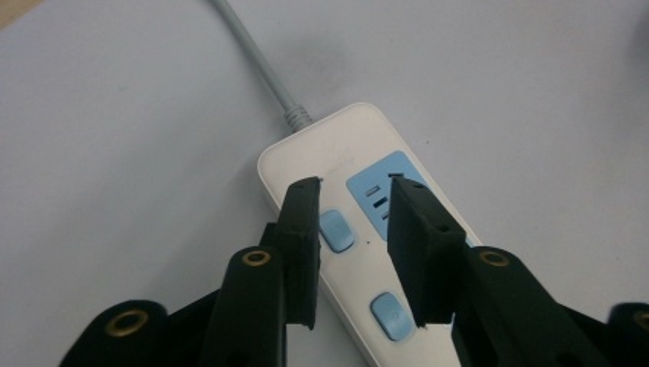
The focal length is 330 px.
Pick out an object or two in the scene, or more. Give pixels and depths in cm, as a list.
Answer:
- white power strip (360, 236): 14.6 cm

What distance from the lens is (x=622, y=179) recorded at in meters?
0.207

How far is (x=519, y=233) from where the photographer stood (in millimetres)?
187

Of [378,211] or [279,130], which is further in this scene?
[279,130]

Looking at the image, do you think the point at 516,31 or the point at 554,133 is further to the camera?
the point at 516,31

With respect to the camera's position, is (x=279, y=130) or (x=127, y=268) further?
(x=279, y=130)

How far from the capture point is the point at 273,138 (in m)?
0.190

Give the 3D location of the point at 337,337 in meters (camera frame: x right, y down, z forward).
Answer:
(0.006, 0.074, 0.159)

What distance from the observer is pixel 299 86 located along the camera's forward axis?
7.99 inches

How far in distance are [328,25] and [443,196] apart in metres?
0.140

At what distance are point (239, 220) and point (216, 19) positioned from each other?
0.135 meters

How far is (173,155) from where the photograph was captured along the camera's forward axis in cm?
18.0

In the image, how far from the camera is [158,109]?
18.8 cm

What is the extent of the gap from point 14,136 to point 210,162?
4.02 inches

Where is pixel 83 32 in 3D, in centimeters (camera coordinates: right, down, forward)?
(-14.6, -9.1, 19.9)

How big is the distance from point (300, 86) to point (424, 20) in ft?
0.346

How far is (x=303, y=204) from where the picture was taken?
0.090 metres

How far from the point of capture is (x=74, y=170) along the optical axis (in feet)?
0.562
